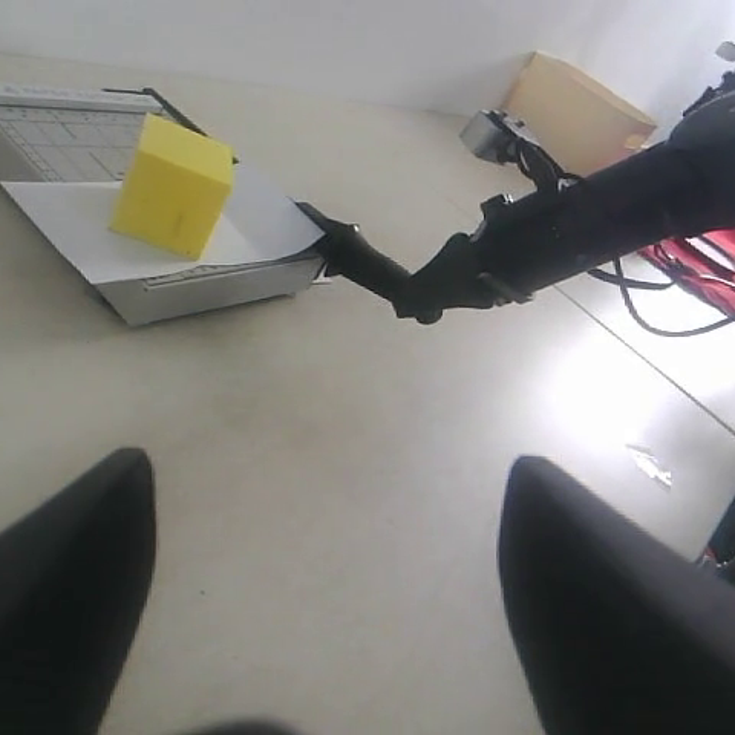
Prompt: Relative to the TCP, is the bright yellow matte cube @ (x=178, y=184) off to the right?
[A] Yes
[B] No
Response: B

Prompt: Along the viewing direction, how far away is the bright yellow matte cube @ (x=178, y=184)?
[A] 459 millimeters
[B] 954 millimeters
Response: A

